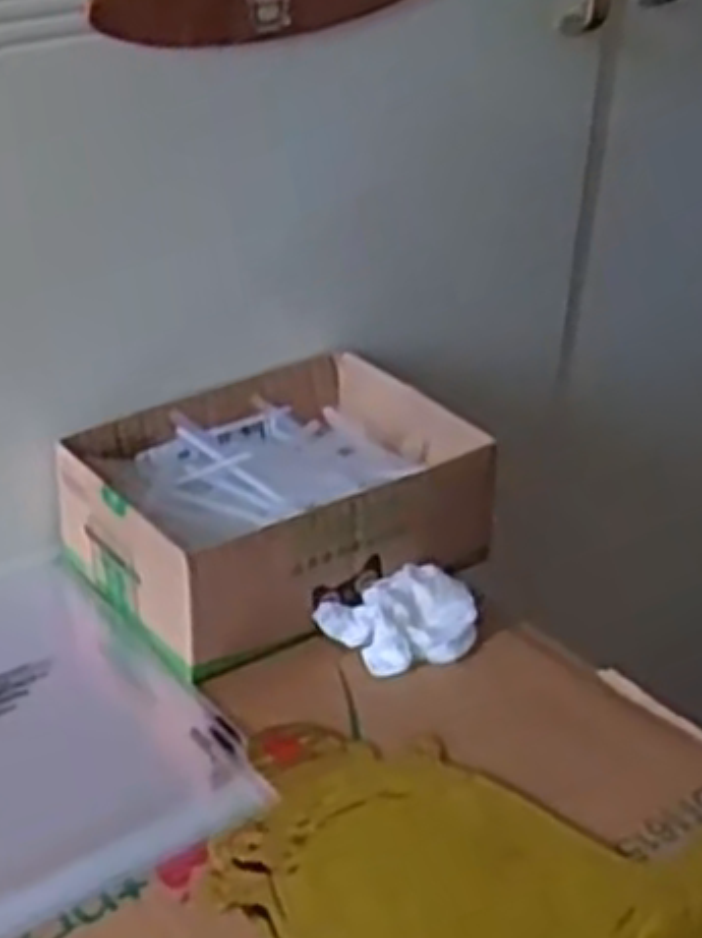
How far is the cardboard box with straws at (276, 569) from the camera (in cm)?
67.0
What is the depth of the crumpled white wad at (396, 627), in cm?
62.3
